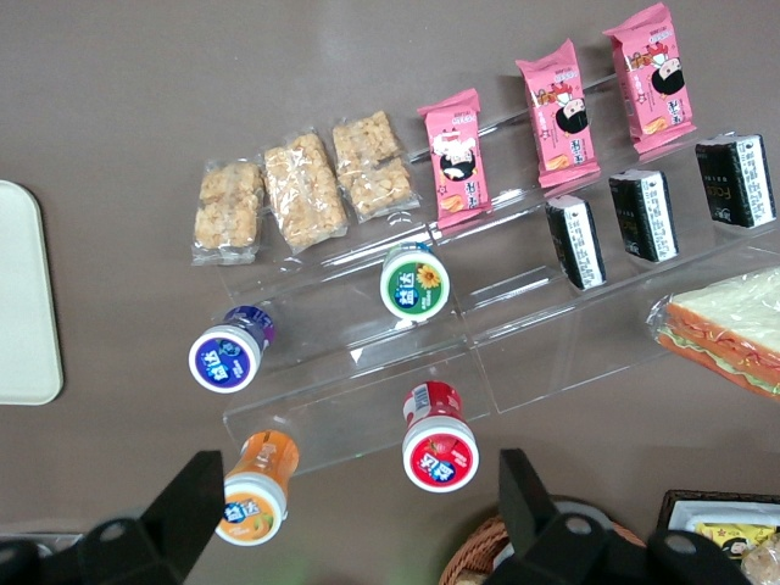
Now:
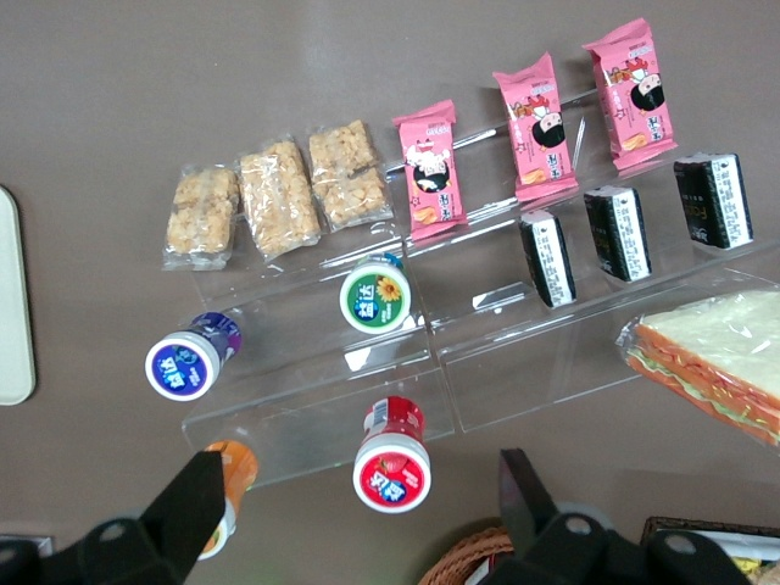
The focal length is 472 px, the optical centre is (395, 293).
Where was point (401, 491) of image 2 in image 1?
[450, 471]
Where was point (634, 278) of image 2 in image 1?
[662, 259]
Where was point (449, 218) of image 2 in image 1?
[475, 206]
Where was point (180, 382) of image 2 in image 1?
[224, 374]
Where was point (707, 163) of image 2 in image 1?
[732, 145]
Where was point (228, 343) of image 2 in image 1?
[264, 335]
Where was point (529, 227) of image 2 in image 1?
[560, 212]
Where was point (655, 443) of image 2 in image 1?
[673, 418]
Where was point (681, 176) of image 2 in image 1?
[704, 157]
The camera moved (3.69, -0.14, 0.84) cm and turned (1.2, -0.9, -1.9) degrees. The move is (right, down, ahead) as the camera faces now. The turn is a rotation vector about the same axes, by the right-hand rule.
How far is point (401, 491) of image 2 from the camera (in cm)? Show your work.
Match in image 1: (450, 471)
Lens distortion: small
With the camera's turn undone = (450, 471) rotated by (-1.2, 0.9, 1.9) degrees = (452, 485)
Shift in x = 452 − 401 = 51 px
Pixels from centre = 452 − 395 = 57 px
Depth = (focal length × move right − pixels from centre × move ahead) / shift = (472 × 3.69 − 57 × 0.84) / 51 = (1741.68 − 47.88) / 51 = 1693.8 / 51 = 33.2 cm
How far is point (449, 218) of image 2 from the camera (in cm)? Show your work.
Match in image 1: (475, 206)
Lens distortion: small
With the camera's turn undone = (475, 206) rotated by (-1.2, 0.9, 1.9) degrees = (485, 219)
Shift in x = 485 − 449 = 36 px
Pixels from centre = 485 − 395 = 90 px
Depth = (focal length × move right − pixels from centre × move ahead) / shift = (472 × 3.69 − 90 × 0.84) / 36 = (1741.68 − 75.6) / 36 = 1666.08 / 36 = 46.3 cm
